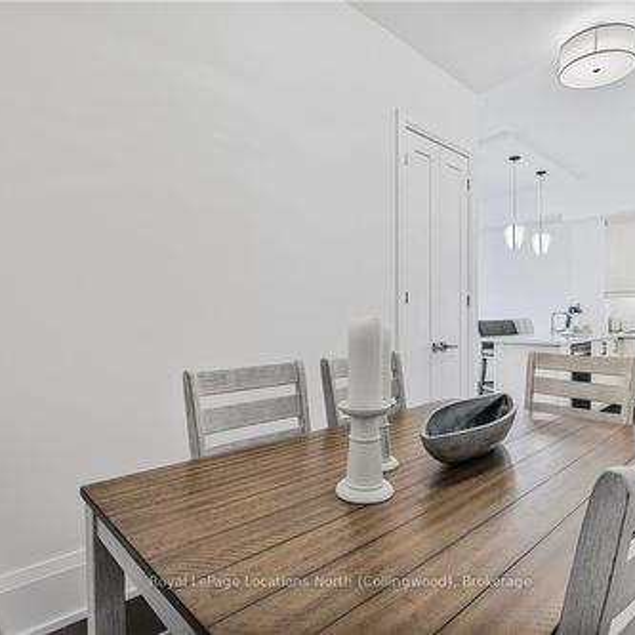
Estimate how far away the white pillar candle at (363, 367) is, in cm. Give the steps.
Edge pixels: (366, 316), (365, 407)
Real span ~ 19.3 cm
Span in the image = sqrt((366 - 365)**2 + (407 - 316)**2) = 91 px
Focal length ~ 460 px
Depth = focal length * real span / span in the image = 460 * 19.3 / 91 = 97.6 cm
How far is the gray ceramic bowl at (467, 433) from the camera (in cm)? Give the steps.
Edge pixels: (421, 442), (516, 410)
Real span ~ 27.9 cm
Span in the image = sqrt((516 - 421)**2 + (442 - 410)**2) = 100 px
Depth = focal length * real span / span in the image = 460 * 27.9 / 100 = 128.3 cm
